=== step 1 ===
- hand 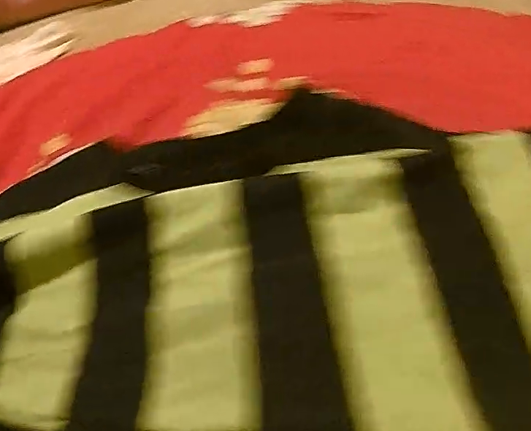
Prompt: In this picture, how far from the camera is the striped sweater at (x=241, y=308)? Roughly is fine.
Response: 201 mm, roughly.

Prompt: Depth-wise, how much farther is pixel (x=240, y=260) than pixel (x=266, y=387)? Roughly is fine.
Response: Estimated 49 mm.

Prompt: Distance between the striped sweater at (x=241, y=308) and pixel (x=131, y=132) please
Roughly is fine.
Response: Roughly 185 mm in a straight line.

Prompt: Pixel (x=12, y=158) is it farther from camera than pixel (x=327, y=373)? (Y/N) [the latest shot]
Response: Y

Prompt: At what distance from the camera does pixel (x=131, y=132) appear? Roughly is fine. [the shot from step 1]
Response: The depth is 325 mm.

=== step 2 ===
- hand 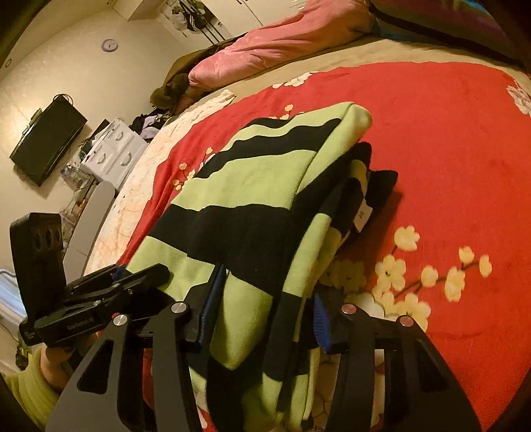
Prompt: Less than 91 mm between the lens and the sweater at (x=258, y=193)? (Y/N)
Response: N

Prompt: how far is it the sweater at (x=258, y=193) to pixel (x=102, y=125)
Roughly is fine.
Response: Somewhere around 2075 mm.

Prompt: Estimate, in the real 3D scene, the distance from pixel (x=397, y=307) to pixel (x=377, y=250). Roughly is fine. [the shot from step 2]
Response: roughly 49 mm

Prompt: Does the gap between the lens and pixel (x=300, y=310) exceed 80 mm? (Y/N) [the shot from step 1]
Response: Y

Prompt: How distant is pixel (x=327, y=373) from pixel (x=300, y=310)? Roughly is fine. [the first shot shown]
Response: roughly 33 mm

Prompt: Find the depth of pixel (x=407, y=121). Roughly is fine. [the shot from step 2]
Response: It's 178 mm away.

